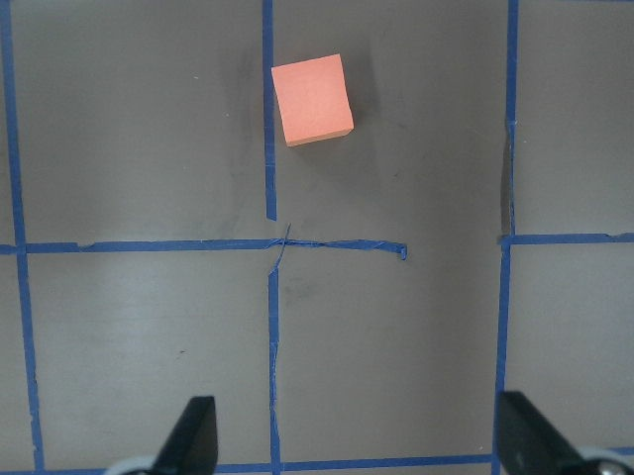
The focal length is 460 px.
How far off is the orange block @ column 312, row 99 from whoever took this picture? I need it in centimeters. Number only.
39.0
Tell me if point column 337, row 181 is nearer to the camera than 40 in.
yes
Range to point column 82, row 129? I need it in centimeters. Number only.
43.6
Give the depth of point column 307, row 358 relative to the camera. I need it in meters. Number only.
0.474
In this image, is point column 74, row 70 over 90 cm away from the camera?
no
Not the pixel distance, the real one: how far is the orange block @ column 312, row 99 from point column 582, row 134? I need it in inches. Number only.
11.0
